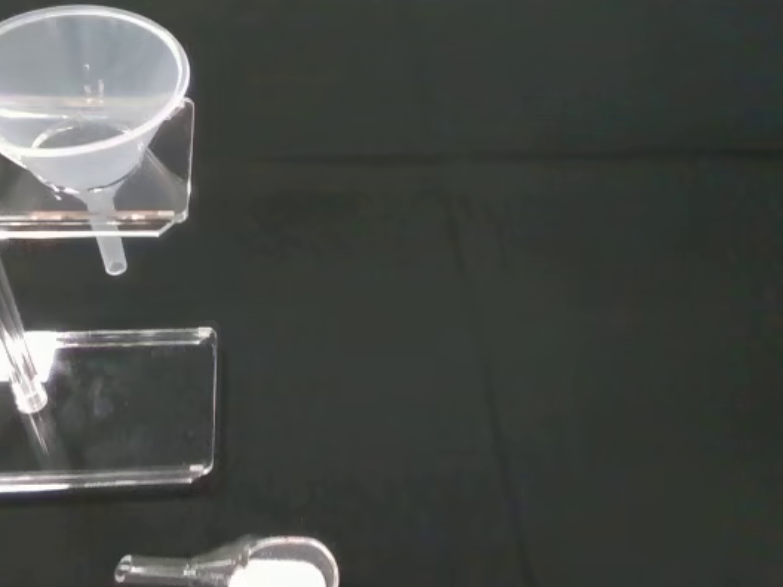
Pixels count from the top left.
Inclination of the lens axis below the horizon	50°
